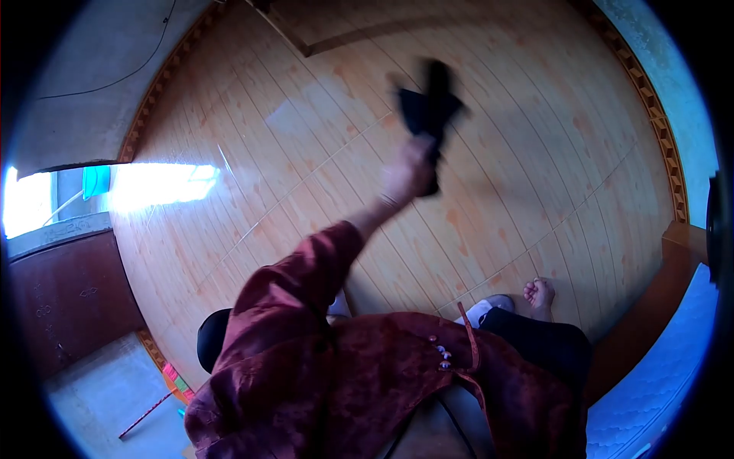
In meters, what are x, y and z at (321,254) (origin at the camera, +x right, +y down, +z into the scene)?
(-0.065, 0.037, 0.328)

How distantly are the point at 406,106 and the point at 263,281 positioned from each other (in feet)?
1.302

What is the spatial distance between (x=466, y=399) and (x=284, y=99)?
0.792 m

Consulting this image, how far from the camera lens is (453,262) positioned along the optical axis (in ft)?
1.881

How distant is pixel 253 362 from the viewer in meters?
0.164

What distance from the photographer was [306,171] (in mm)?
617

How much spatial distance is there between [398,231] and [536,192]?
0.392 m

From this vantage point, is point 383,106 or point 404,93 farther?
point 383,106

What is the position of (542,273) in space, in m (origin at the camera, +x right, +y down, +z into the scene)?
(0.501, 0.127, 0.527)

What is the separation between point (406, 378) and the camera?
0.673 ft

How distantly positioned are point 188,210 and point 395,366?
3.127 ft

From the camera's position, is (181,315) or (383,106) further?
(181,315)

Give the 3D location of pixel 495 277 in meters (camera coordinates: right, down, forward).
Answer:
(0.347, 0.133, 0.561)

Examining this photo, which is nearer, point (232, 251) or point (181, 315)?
point (232, 251)

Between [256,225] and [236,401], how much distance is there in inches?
24.45

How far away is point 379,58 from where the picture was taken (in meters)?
0.516

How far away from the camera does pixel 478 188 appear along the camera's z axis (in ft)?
1.750

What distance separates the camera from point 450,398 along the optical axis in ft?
0.655

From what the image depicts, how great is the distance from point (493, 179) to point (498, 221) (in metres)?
0.110

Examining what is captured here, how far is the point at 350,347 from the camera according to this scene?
10.15 inches

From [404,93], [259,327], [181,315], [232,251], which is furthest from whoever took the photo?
[181,315]

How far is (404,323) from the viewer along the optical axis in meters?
0.306

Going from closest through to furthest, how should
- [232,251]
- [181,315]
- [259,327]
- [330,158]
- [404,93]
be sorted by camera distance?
[259,327] < [404,93] < [330,158] < [232,251] < [181,315]
